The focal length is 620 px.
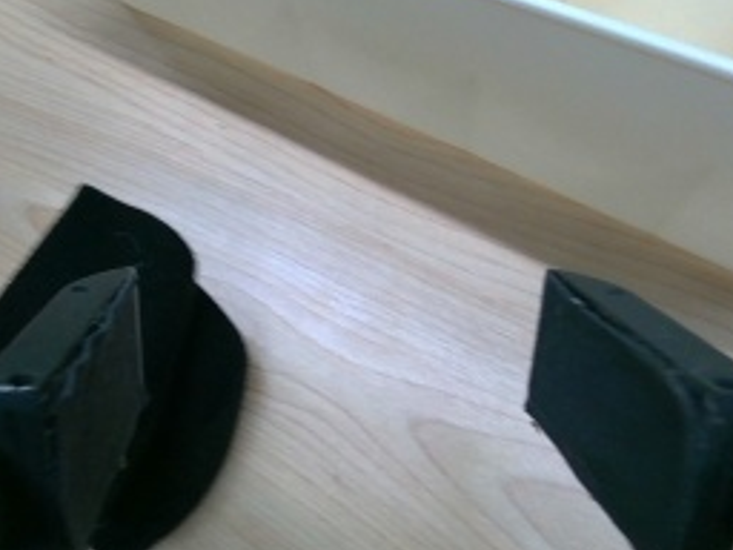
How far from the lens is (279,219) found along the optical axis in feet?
0.669

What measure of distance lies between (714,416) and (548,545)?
111 mm

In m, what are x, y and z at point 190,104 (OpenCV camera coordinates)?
(-0.065, -0.063, 0.223)

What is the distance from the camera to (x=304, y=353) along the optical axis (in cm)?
18.8

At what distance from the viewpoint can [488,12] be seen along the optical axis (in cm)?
13.7

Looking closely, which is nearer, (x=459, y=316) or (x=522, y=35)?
(x=522, y=35)

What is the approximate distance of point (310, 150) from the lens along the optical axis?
212mm

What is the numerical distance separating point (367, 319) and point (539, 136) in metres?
0.070

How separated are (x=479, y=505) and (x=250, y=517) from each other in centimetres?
6.2

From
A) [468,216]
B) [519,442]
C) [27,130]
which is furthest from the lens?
[27,130]

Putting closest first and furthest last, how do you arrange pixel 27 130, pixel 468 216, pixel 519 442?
1. pixel 519 442
2. pixel 468 216
3. pixel 27 130

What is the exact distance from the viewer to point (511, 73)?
15.2cm

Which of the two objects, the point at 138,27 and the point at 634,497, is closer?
the point at 634,497

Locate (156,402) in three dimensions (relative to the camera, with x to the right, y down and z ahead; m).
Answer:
(-0.060, 0.036, 0.171)

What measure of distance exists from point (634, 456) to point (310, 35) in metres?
0.148

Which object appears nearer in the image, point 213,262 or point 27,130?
point 213,262

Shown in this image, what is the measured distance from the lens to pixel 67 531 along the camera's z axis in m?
0.063

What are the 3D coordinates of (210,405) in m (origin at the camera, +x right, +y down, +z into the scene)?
(-0.045, 0.038, 0.177)

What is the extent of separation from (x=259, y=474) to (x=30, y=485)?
0.395 ft

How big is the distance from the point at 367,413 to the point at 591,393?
0.101 metres

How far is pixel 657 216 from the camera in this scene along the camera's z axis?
17.7 cm

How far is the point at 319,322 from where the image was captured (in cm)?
19.1

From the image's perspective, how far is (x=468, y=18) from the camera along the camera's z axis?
14.2cm
